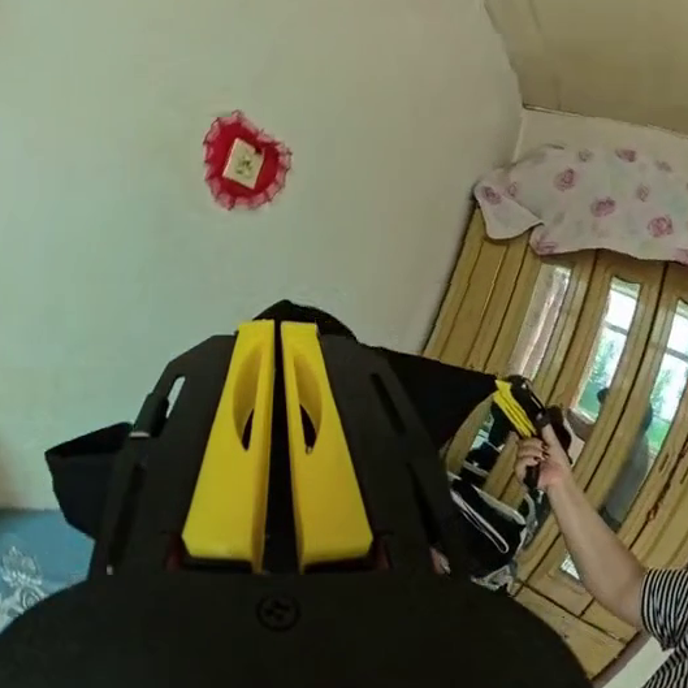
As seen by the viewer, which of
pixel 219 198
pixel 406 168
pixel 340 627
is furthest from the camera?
pixel 406 168

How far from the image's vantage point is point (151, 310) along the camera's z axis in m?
1.042

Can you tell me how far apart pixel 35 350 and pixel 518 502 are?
8.354 feet

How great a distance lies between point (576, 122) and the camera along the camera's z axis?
2520 mm

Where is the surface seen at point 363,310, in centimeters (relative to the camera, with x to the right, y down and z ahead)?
(10.7, -17.9, 196.1)

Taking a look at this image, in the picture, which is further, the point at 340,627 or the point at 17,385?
the point at 17,385

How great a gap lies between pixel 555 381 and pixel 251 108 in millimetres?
2237

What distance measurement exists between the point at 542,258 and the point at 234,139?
2133 millimetres

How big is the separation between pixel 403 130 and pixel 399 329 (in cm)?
117.2

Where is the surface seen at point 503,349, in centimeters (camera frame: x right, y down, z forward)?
(108.6, 3.8, 239.0)

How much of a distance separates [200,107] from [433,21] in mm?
1648

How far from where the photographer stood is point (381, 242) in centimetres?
188.9

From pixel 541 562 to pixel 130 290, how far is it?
8.688 ft

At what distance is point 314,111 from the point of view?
1.269m

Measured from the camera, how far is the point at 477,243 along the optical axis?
103.31 inches

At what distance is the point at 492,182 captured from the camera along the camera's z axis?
8.531 ft

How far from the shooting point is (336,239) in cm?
161.7

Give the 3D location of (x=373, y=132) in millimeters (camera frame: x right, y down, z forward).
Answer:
(171, -985, 1561)

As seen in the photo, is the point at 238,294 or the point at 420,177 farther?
the point at 420,177

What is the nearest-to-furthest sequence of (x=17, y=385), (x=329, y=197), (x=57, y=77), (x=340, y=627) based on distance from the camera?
(x=340, y=627) → (x=57, y=77) → (x=17, y=385) → (x=329, y=197)

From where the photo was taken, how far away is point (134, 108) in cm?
78.0

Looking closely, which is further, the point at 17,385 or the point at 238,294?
the point at 238,294

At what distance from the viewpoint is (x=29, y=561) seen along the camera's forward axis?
0.686 meters
